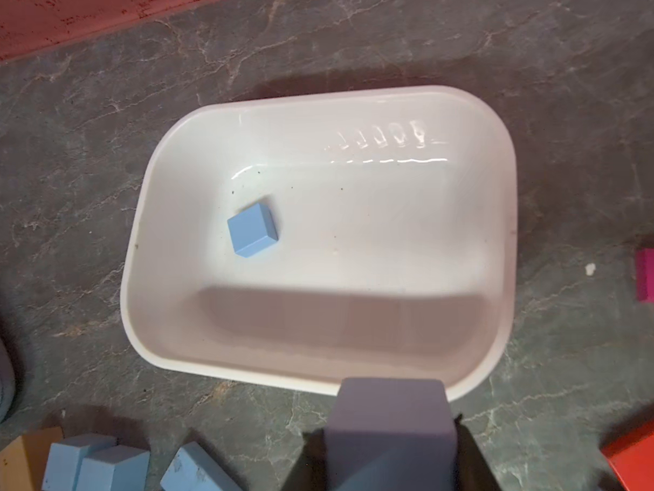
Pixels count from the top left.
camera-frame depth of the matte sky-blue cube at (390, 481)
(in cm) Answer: 7.8cm
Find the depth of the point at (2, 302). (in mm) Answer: 410mm
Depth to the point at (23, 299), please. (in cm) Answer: 39.9cm
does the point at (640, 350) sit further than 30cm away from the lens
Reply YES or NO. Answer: NO
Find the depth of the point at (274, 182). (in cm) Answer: 30.9cm
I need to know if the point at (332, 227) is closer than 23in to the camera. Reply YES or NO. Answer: YES
